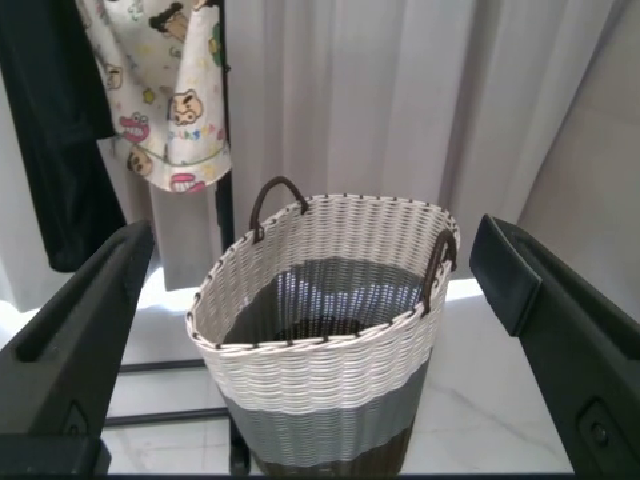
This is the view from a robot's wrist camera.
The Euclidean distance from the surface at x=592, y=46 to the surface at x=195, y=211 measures 1.01 meters.
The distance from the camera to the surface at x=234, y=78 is 0.90 meters.
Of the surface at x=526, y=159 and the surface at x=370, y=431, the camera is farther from the surface at x=526, y=159.
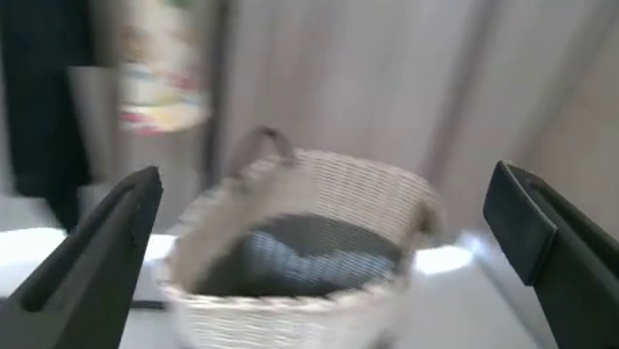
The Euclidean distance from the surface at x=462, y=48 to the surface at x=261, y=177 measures 0.57 meters.
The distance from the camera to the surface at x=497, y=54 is 1.05 meters.
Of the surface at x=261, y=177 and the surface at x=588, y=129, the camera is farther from the surface at x=588, y=129.
